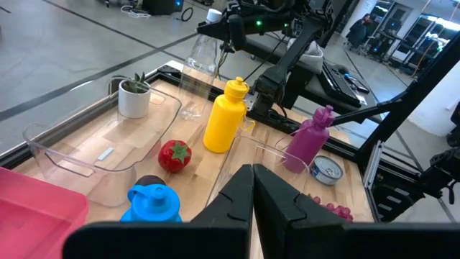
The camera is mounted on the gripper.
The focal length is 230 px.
Which of the blue bottle near (x=154, y=198) or the cap near (x=237, y=88) could be slid left, as the camera sees it, without getting any closer to the other?
=> the blue bottle
To wedge a folded napkin into the gap between the cap near (x=237, y=88) and the blue bottle near (x=154, y=198), which side of the cap near (x=237, y=88) should it go against, from the camera's view: right or left?
=> left
If someone said the blue bottle near (x=154, y=198) is farther from the camera than the red strawberry near (x=175, y=155), would they be right or wrong?
=> wrong
If someone viewed this photo upside down, would the blue bottle near (x=154, y=198) look higher than the cap near (x=237, y=88) to them?
=> yes
If you crop this photo a little at a time from the top edge, which of the red strawberry near (x=175, y=155) or the cap near (x=237, y=88) gets cut off first?
=> the cap
